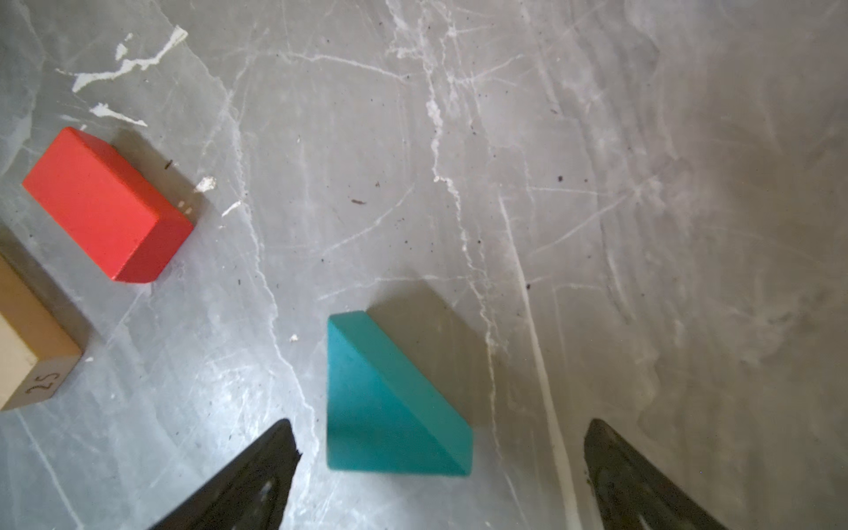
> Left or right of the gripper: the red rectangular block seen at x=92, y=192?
Left
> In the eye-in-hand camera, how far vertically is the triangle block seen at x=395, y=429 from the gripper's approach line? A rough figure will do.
Up 5 millimetres
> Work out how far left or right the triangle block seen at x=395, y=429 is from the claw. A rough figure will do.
Left 10 millimetres
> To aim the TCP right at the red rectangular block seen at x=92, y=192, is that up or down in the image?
Up
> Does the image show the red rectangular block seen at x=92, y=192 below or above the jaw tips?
Above
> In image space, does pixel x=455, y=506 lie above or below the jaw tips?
Below
